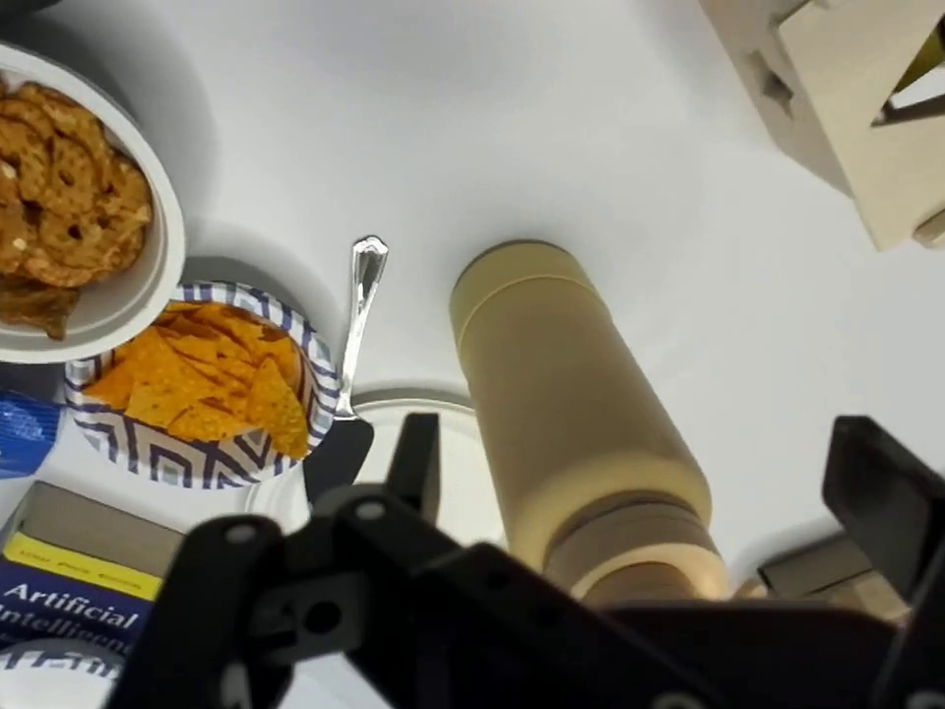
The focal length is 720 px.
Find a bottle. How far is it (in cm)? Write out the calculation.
Pixel: (581, 405)
Edges: (486, 453), (664, 407)
Apparent span = sqrt((664 - 486)**2 + (453 - 407)**2) = 184 px
True span ~ 8.5 cm
Distance = focal length * true span / apparent span = 720 * 8.5 / 184 = 33.3 cm
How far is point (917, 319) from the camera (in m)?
0.544
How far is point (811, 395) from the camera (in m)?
0.572
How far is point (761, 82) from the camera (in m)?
0.392
